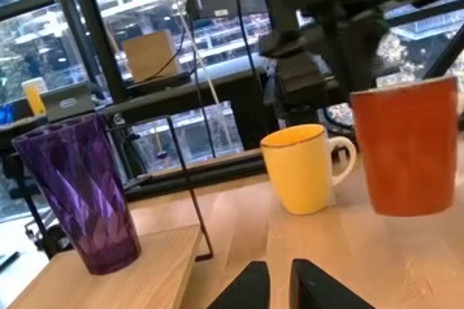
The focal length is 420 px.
To touch the orange mug located at (407,114), the robot must shift its gripper 5.0 in right, 0.3 in up and 10.1 in forward.
For the fingertips to be even with the yellow mug located at (296,148), the arm must advance 16.0 in.
The TCP must translate sideways to align with the yellow mug located at (296,148), by 2.2 in right.
